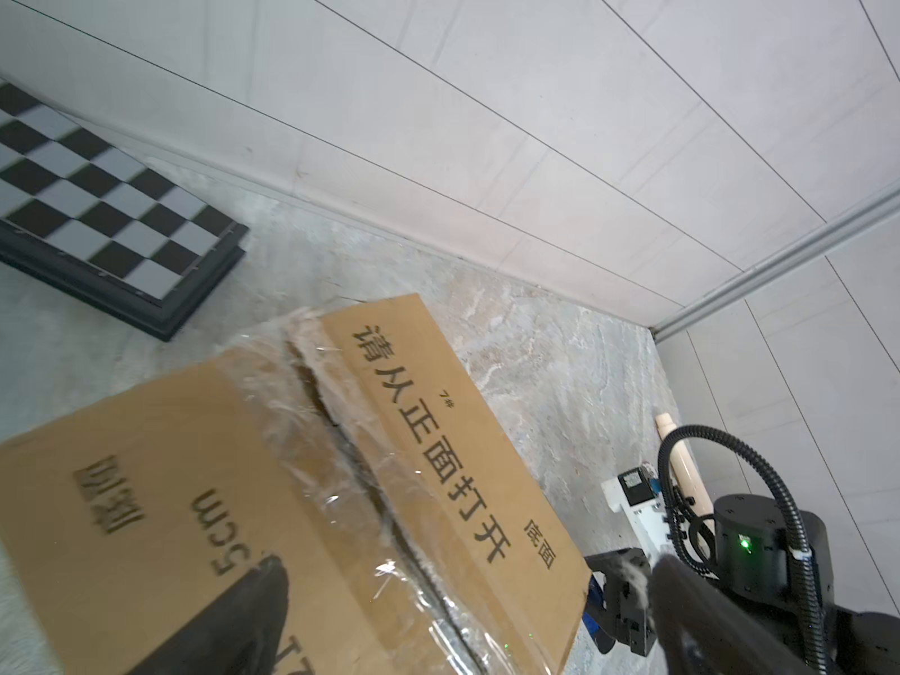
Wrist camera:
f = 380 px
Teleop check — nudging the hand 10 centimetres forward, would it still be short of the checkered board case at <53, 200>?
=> Yes.
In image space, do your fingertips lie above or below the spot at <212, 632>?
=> Above.
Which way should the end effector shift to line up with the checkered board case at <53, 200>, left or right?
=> left
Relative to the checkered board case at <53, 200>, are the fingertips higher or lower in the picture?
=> Lower.
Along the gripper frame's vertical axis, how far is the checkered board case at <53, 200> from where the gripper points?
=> 6.1 centimetres up.
